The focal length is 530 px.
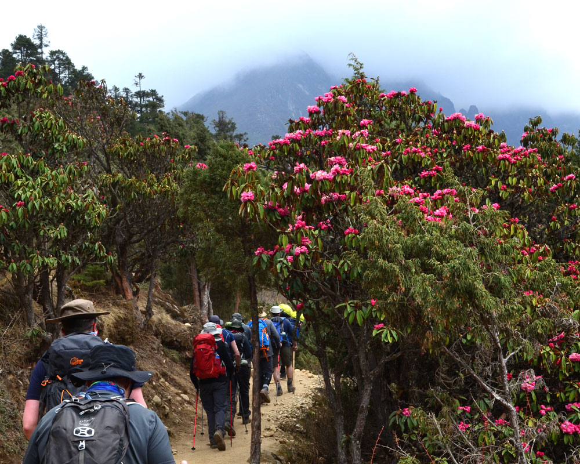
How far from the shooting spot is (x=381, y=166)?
7168 mm

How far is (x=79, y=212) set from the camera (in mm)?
9086

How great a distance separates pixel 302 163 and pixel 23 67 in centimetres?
607

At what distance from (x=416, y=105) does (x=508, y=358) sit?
5796mm

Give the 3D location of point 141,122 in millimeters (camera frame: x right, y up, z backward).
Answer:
(-12516, 9283, -44406)

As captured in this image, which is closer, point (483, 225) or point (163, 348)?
point (483, 225)

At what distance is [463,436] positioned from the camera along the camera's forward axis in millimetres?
5805

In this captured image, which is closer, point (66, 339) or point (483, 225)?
point (66, 339)

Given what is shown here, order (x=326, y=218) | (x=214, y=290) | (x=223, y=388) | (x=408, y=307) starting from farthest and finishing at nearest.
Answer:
(x=214, y=290) → (x=223, y=388) → (x=326, y=218) → (x=408, y=307)

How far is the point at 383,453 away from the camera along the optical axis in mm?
8281

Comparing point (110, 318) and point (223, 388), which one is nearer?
point (223, 388)

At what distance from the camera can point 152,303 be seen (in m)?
16.8

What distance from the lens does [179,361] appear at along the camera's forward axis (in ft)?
48.5

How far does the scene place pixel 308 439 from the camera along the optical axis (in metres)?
10.2

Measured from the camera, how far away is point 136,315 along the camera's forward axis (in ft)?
44.7

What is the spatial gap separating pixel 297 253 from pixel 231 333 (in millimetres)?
4043

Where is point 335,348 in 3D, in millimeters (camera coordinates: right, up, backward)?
(783, -2011, -9047)

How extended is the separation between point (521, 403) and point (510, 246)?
2.32 meters

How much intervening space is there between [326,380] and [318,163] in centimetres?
335

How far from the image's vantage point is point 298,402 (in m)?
12.3

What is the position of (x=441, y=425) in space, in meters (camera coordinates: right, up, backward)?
(1.84, -2.35, -6.39)

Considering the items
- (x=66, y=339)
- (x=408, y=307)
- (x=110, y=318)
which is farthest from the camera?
(x=110, y=318)

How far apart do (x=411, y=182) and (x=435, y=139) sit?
185 centimetres
